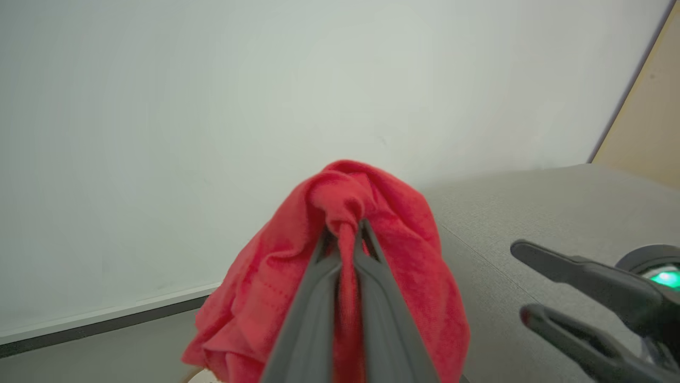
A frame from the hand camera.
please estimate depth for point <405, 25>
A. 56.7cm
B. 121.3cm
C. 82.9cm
A
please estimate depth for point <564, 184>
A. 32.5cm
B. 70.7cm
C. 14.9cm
B
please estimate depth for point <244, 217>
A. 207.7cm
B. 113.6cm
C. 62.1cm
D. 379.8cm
C
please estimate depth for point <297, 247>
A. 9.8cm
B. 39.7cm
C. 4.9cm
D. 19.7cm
A
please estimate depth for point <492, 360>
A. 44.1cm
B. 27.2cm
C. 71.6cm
A
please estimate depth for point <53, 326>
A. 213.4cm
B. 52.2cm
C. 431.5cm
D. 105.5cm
B
